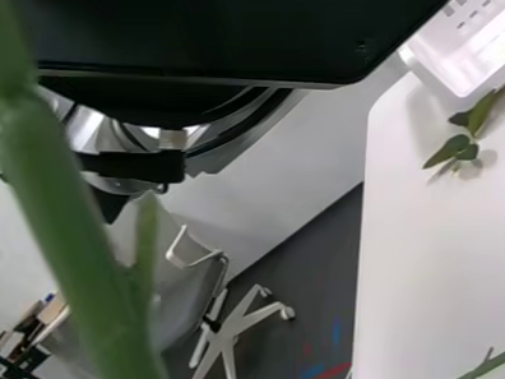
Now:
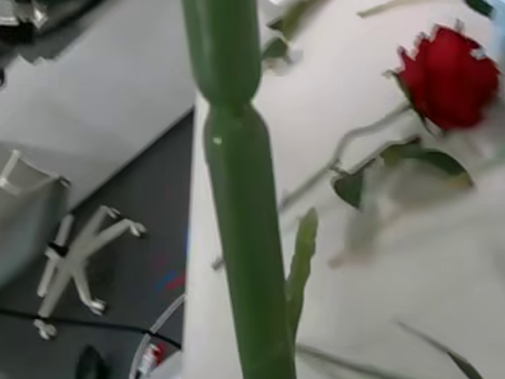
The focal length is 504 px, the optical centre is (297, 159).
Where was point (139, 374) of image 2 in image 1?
out of view
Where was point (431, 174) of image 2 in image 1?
out of view
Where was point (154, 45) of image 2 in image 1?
[317, 129]
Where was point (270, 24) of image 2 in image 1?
[453, 120]
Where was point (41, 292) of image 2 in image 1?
[192, 365]
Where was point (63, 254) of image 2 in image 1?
[215, 330]
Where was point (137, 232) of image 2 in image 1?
[286, 316]
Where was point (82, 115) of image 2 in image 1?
[245, 193]
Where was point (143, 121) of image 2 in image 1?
[301, 202]
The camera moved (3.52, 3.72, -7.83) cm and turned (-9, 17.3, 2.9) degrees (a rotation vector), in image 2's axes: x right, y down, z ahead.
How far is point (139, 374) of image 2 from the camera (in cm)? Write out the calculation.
Match in image 1: out of view, so can't triangulate
Estimated depth ≈ 168.4 cm
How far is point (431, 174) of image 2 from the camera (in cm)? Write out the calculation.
Match in image 1: out of view, so can't triangulate
Estimated depth ≈ 37.7 cm
